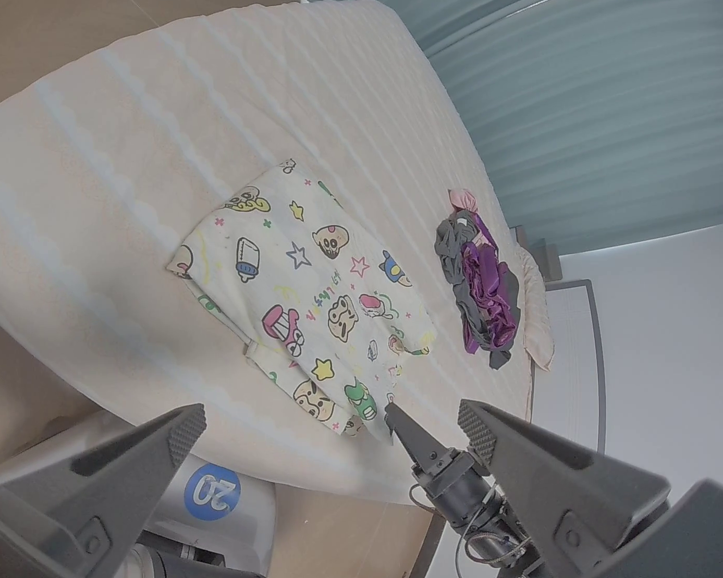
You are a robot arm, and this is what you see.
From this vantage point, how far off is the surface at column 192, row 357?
The camera is 18.9 centimetres from the surface at column 192, row 357.

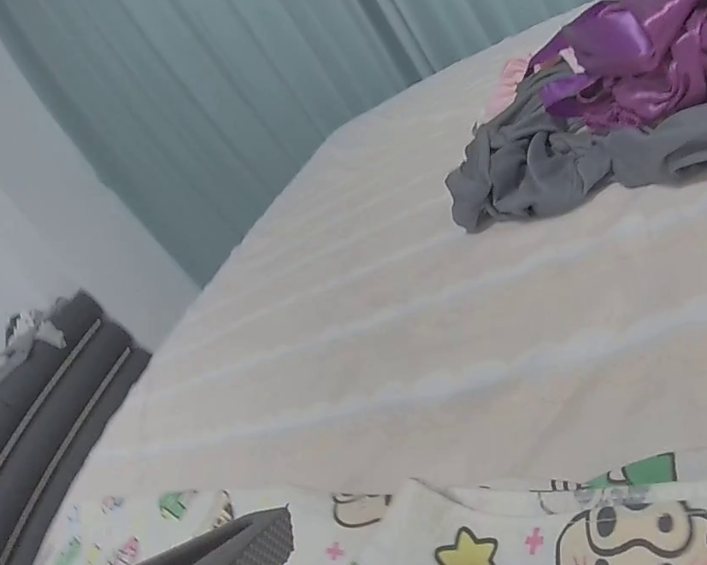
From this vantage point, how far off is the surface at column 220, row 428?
The camera is 35.0 centimetres from the surface at column 220, row 428.

